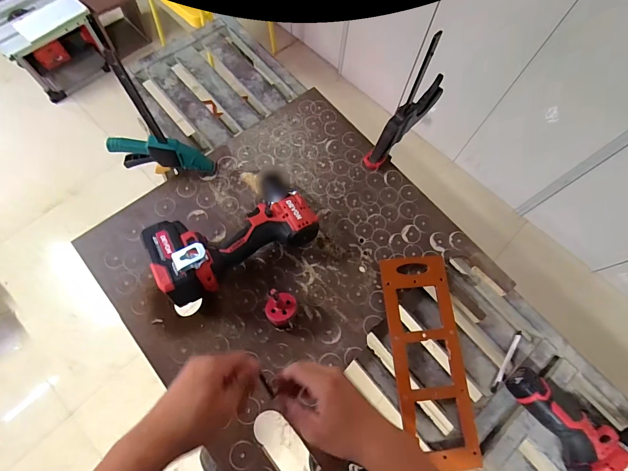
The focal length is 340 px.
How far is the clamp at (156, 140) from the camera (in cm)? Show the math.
Edge pixels: (104, 51), (215, 174)
Actual size parallel to the image plane ≈ 24.4 cm
Apparent size = √((215 − 104)² + (174 − 51)²) = 166 px
Depth = focal length × actual size ÷ apparent size = 340 × 24.4 ÷ 166 = 50.0 cm
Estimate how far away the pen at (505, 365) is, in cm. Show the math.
Edge pixels: (521, 330), (492, 393)
Actual size parallel to the image plane ≈ 11.3 cm
Apparent size = √((521 − 492)² + (393 − 330)²) = 69 px
Depth = focal length × actual size ÷ apparent size = 340 × 11.3 ÷ 69 = 55.7 cm
